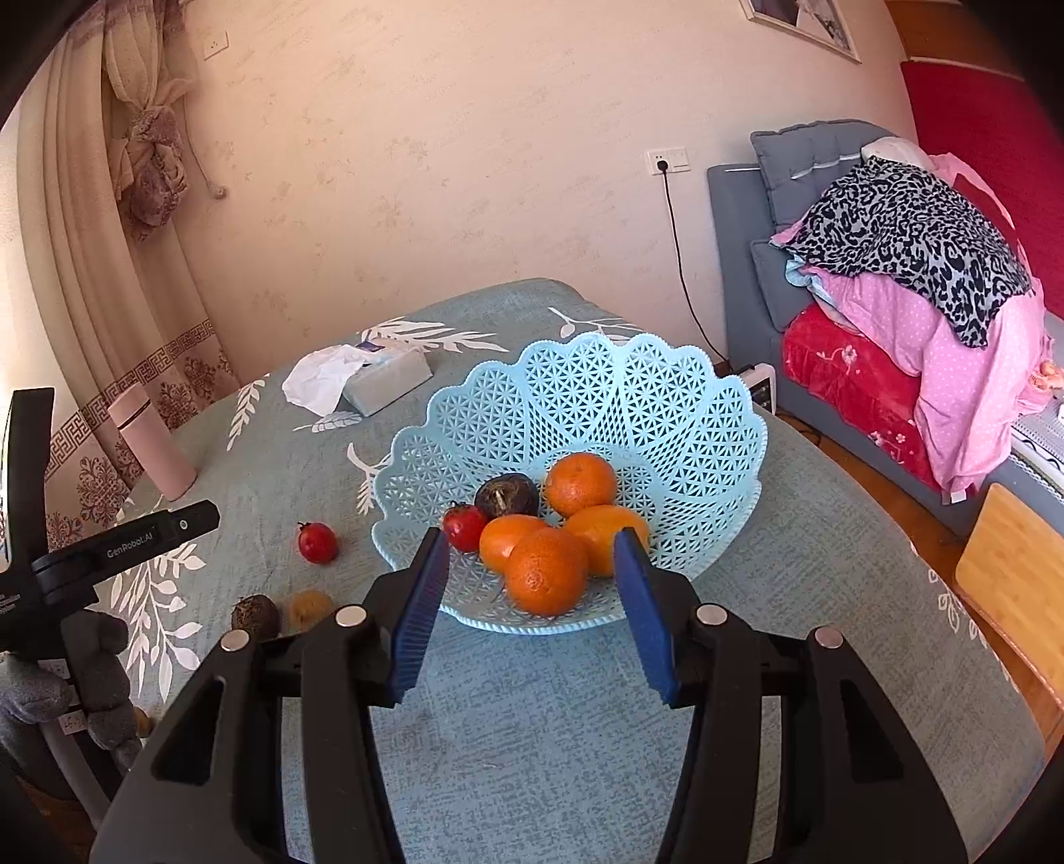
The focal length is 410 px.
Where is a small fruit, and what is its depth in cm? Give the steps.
Pixel: (582, 481)
Endpoints: (543, 493), (613, 471)
Size in pixels = √((613 − 543)² + (493 − 471)²) = 73 px
Physical size ≈ 4.0 cm
Depth = focal length × physical size / size in pixels = 410 × 4.0 / 73 = 22.5 cm
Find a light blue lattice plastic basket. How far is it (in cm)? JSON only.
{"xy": [681, 436], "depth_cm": 24.3}
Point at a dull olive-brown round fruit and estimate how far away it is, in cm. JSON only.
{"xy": [257, 613], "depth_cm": 20.6}
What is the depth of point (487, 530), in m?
0.207
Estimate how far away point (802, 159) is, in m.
0.946
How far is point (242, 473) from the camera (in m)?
0.388
